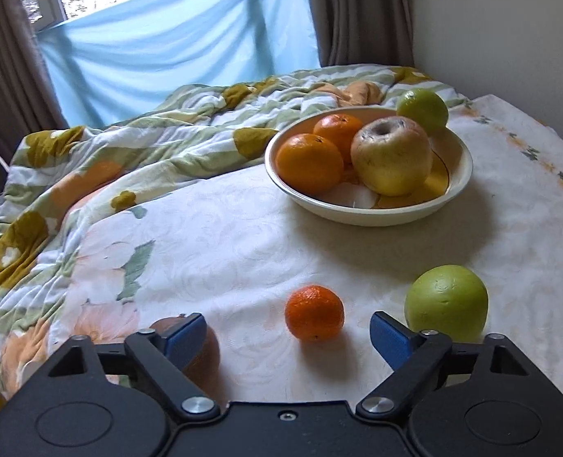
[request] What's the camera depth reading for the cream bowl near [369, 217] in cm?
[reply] 21
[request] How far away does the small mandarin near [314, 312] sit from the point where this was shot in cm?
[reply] 16
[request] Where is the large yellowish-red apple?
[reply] It is in the bowl, next to the oranges.
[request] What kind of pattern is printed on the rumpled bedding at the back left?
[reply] Floral
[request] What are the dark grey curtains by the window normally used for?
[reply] Blocking light and giving privacy
